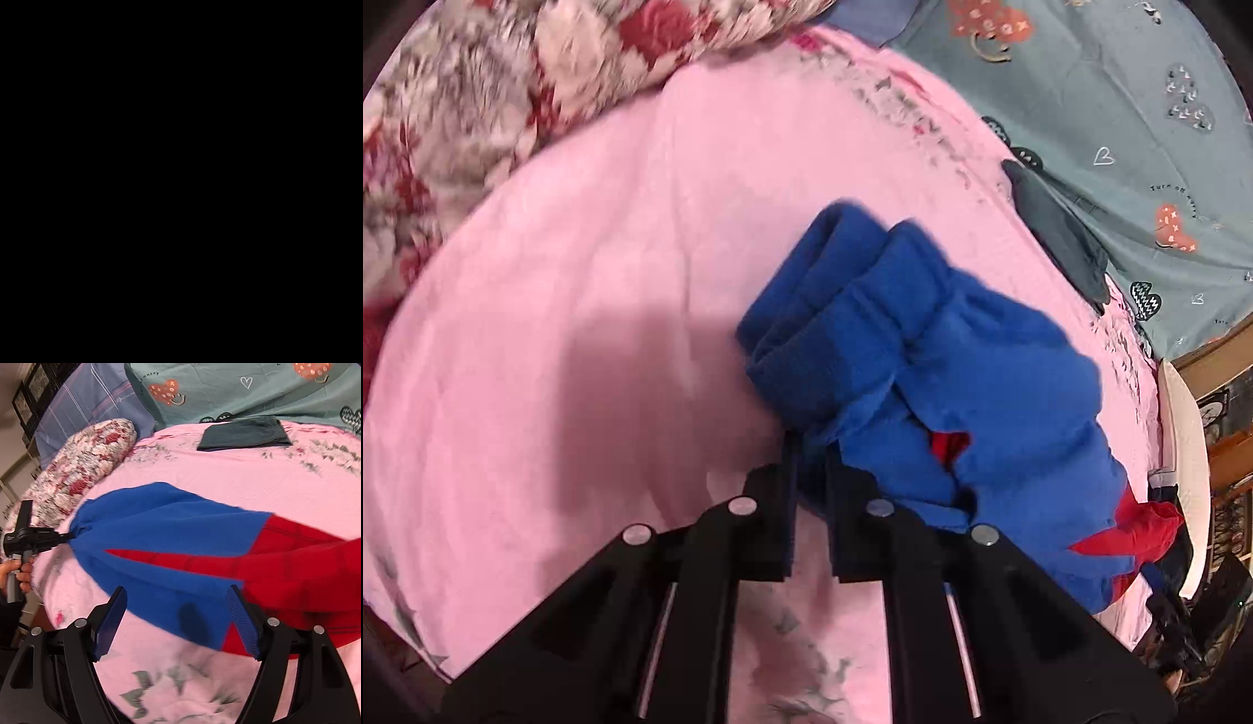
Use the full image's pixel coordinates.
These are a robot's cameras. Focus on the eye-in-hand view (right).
What's the z-distance of the bunched blue cuffs at (920, 345) from the camera? Reply in plain English.

Depth: 126 millimeters.

What's the z-distance of the spot at (829, 593) from the camera? Reply in plain English.

Depth: 105 millimeters.

What's the z-distance of the spot at (576, 121) from the camera? Reply in plain English.

Depth: 129 millimeters.

